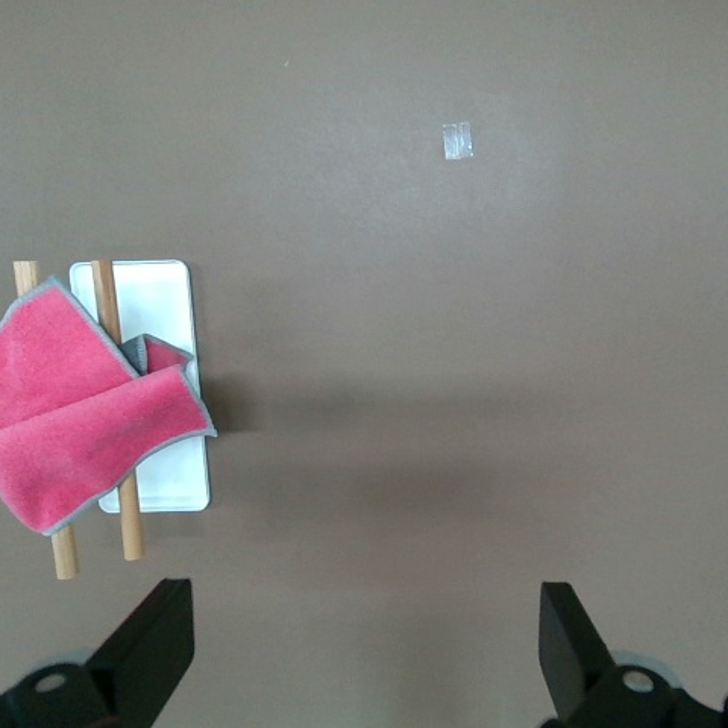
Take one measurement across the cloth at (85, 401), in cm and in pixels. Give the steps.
Actual span: about 15.1 cm
Edge pixels: (4, 501), (139, 337)
Apparent span = sqrt((139 - 4)^2 + (501 - 337)^2) = 212 px
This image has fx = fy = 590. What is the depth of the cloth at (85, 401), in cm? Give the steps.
Distance from the camera = focal length * actual span / apparent span = 590 * 15.1 / 212 = 42.0 cm
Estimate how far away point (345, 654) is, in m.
0.61
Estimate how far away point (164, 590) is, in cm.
14.1
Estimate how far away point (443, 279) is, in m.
0.54
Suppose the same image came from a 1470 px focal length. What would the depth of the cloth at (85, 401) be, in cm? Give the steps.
Distance from the camera = focal length * actual span / apparent span = 1470 * 15.1 / 212 = 104.7 cm
